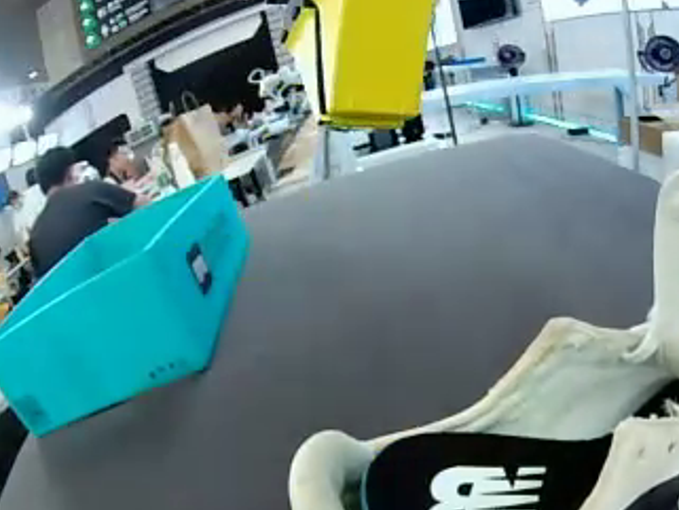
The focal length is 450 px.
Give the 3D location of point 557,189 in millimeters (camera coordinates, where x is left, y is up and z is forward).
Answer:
(-312, 109, 605)

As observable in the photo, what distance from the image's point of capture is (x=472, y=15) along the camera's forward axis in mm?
5257

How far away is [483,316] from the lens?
37.0cm

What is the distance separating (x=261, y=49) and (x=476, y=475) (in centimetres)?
690.2

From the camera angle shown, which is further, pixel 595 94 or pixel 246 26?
pixel 246 26

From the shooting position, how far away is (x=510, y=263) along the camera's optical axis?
438 millimetres

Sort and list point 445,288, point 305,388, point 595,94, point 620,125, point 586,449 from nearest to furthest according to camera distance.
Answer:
point 586,449 < point 305,388 < point 445,288 < point 620,125 < point 595,94

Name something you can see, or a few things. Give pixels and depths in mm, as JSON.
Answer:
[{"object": "white shoe", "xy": [538, 460], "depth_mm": 144}]

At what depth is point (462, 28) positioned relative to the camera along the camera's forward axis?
5.81 m

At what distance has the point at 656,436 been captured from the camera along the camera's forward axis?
3.98 inches

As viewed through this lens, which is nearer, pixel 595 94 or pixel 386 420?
pixel 386 420

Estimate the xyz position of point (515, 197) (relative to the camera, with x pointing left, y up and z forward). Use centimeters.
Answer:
(-24.5, 8.9, 60.8)

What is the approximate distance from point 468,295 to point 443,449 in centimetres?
27.3

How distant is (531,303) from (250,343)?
284mm

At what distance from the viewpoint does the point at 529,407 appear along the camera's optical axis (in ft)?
0.52

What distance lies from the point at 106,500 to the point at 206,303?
0.800ft

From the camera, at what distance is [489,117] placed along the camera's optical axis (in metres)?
5.12

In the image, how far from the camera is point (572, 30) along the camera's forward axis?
3.81 meters
